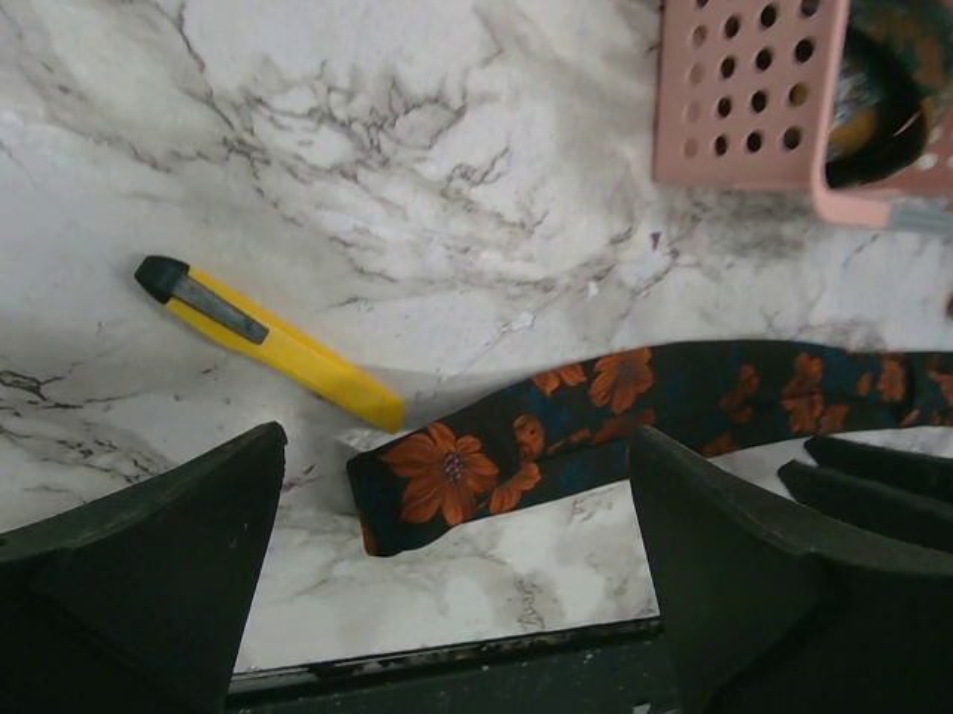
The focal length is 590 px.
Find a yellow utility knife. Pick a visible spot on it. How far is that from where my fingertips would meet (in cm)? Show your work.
Where the fingertips would meet: at (454, 438), depth ≈ 14.9 cm
Yellow utility knife: at (210, 305), depth ≈ 17.2 cm
Forward = object depth − fingertip depth = 17.2 − 14.9 = 2.3 cm
Right of the fingertips ≈ -7.3 cm
Down from the fingertips ≈ -3.6 cm
Straight-line distance = √(forward² + right² + down²) = √(2.3² + (-7.3)² + (-3.6)²) = 8.5 cm
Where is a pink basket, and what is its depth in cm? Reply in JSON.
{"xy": [749, 73], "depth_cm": 22.4}
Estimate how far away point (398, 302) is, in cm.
21.8
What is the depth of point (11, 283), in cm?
15.5
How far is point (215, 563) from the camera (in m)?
0.109
